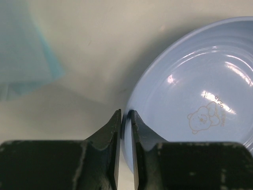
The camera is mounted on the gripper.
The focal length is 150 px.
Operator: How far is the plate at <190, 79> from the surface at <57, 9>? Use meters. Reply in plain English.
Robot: Best guess: 0.130 m.
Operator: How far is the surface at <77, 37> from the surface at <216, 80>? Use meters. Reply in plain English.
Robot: Best guess: 0.136 m.
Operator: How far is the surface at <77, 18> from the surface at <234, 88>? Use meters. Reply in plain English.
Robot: Best guess: 0.163 m.
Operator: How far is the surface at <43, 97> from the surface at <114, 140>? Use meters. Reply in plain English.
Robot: Best guess: 0.099 m.
